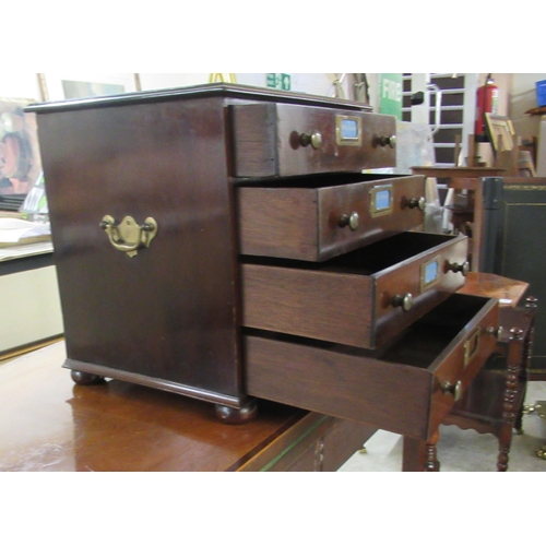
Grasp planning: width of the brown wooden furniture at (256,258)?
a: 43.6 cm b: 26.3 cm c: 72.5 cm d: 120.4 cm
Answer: a: 43.6 cm
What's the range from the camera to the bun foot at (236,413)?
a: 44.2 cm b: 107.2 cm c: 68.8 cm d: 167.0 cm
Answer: b: 107.2 cm
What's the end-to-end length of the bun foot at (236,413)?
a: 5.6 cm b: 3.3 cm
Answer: a: 5.6 cm
